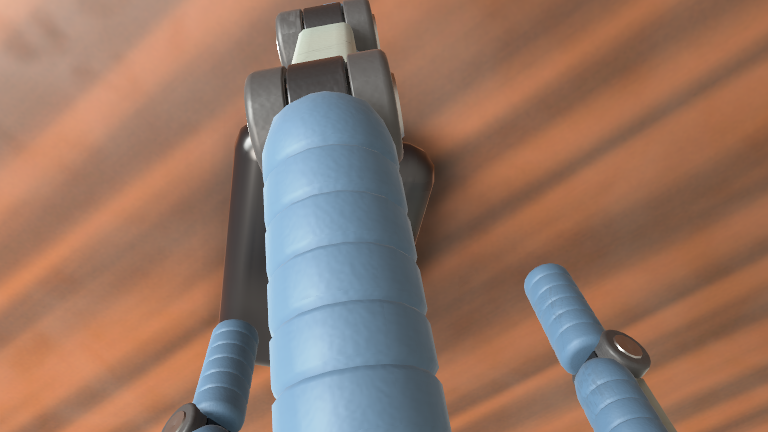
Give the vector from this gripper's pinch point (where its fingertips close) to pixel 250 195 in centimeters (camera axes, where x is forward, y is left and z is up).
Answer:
(1.7, 4.3, 1.5)

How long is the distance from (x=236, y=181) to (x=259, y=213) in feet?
0.043

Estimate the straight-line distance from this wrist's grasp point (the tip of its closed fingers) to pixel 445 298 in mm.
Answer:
81

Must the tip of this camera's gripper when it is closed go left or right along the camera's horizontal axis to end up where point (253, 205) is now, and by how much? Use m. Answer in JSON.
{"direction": "left", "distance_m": 0.042}

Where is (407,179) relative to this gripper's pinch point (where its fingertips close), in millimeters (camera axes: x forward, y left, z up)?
(15, -10, 20)

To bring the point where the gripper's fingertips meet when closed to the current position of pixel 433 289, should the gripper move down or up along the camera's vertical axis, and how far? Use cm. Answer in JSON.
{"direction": "down", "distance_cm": 2.3}

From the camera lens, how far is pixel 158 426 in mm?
287

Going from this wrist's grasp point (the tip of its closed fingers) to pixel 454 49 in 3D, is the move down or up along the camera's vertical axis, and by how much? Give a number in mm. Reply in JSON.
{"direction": "up", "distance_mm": 63}

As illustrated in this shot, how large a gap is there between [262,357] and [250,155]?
8.9 centimetres

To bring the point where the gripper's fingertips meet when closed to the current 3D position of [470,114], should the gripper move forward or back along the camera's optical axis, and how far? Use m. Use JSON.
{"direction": "forward", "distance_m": 0.026}

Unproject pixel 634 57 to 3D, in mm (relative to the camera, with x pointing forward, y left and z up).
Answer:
(192, -84, 53)

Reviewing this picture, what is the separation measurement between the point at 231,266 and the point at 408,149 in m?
0.078

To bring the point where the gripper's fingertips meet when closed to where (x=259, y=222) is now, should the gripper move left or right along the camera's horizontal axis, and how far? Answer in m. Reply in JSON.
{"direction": "left", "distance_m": 0.041}

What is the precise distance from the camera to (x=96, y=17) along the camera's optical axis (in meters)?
0.184

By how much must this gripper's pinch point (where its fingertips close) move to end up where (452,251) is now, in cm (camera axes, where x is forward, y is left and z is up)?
(5.7, -3.0, -0.7)

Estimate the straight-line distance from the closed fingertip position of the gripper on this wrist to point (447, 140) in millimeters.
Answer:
54

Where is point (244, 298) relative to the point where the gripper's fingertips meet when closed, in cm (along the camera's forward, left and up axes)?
(3.9, 5.0, -2.3)

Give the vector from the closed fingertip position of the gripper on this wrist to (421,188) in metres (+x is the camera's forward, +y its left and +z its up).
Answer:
(0.018, -0.015, 0.017)

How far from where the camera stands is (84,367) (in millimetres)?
265

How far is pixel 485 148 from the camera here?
0.686ft
